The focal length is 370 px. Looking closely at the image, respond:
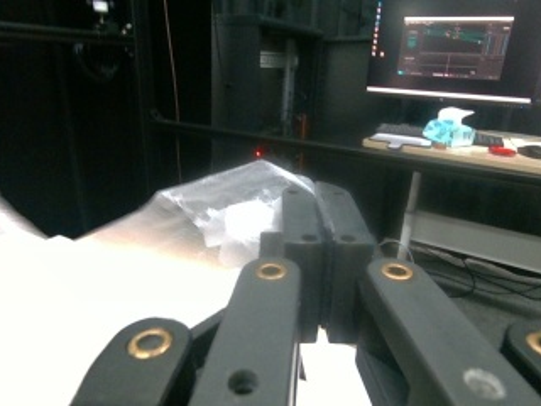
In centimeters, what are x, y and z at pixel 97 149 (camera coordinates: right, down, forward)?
(-69.4, -21.4, 149.8)

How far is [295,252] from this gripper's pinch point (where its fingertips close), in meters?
0.032

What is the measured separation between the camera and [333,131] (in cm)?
203.0

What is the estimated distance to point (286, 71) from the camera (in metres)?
1.988

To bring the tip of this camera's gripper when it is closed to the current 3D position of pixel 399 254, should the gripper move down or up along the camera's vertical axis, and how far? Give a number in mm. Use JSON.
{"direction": "down", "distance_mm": 225}

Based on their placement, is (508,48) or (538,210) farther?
(538,210)

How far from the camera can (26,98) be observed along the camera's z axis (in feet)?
4.101

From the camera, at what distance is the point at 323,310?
85mm

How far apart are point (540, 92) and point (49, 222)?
184.8 centimetres

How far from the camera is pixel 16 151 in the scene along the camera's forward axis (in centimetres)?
125.6

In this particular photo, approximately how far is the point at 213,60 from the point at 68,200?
79.5 cm

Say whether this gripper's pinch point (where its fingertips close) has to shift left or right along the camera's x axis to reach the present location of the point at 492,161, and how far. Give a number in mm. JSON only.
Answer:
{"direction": "right", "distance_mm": 615}

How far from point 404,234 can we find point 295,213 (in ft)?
5.307

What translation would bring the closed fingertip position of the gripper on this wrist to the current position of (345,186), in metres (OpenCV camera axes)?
(0.371, -0.088, 1.749)

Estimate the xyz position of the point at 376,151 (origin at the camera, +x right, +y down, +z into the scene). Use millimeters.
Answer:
(311, -151, 1070)

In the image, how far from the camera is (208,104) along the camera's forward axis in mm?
1443

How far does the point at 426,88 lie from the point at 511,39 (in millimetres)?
311

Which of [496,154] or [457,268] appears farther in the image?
[457,268]

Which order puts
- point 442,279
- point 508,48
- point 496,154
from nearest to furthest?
1. point 496,154
2. point 508,48
3. point 442,279

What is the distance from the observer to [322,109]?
2.038 meters

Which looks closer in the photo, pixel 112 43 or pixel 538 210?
pixel 112 43

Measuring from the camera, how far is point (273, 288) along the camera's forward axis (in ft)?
0.218

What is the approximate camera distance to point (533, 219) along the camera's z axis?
1.567m

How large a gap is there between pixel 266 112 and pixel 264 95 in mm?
87

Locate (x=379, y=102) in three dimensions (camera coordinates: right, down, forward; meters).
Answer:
(0.555, -0.510, 1.844)

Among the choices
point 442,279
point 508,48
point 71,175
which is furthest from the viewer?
point 442,279

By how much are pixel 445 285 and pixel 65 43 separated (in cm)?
182.0
